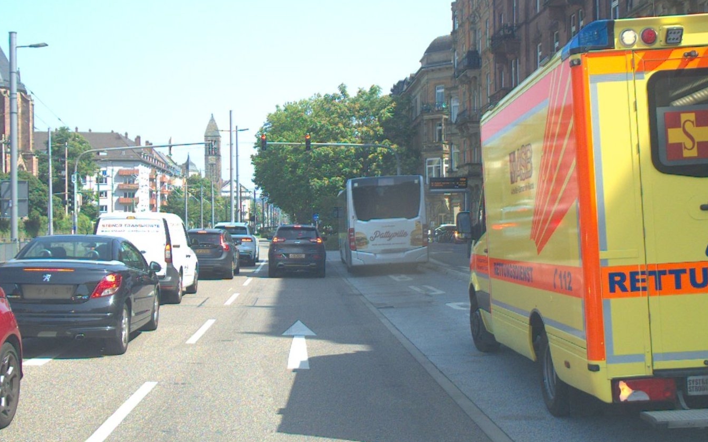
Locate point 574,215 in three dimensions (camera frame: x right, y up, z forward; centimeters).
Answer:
(153, 3, 602)

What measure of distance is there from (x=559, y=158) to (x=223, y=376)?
4.39m

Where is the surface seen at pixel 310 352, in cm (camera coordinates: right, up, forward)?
(-54, -157, 1065)

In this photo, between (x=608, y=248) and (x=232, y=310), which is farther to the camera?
(x=232, y=310)

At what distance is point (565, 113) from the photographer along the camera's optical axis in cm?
595

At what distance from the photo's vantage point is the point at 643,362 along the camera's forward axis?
5.62 meters

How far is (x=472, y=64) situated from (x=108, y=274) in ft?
173

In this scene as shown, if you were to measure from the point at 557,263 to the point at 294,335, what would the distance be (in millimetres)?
6473

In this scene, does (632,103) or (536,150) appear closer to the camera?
(536,150)

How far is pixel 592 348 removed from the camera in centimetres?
578

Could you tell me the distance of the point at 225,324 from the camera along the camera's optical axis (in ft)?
44.7

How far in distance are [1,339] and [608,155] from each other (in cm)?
440

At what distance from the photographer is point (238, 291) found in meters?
20.8

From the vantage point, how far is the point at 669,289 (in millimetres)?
5680

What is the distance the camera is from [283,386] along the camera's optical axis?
8.35 m

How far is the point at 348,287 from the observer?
74.2 ft

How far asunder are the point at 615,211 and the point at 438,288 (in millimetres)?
14939

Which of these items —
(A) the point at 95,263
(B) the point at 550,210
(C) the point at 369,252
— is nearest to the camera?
(B) the point at 550,210

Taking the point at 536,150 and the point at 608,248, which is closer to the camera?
the point at 608,248

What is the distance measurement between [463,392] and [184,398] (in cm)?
262

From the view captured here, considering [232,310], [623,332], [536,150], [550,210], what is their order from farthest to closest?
[232,310] > [536,150] > [550,210] > [623,332]

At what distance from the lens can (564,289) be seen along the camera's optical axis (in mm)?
6186

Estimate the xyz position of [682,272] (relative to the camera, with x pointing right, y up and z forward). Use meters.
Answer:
(2.13, -0.32, 5.66)
